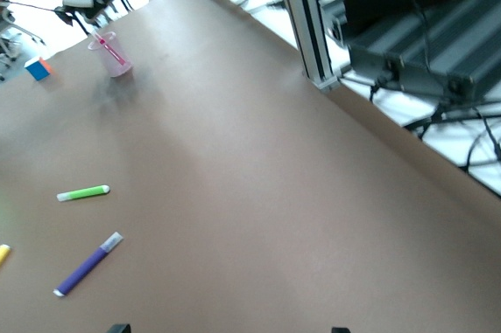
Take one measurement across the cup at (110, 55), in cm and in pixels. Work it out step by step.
Physical size ≈ 7.5 cm
Edge pixels: (101, 61), (122, 49)
Size in pixels = √((122 − 101)² + (61 − 49)²) = 24 px
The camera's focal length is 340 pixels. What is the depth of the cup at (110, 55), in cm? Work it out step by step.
Depth = focal length × physical size / size in pixels = 340 × 7.5 / 24 = 106.2 cm
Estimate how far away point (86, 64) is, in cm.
125.2
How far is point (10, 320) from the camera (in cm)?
54.5
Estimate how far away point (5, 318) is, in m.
0.551
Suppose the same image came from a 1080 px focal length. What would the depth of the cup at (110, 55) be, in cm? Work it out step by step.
Depth = focal length × physical size / size in pixels = 1080 × 7.5 / 24 = 337.5 cm
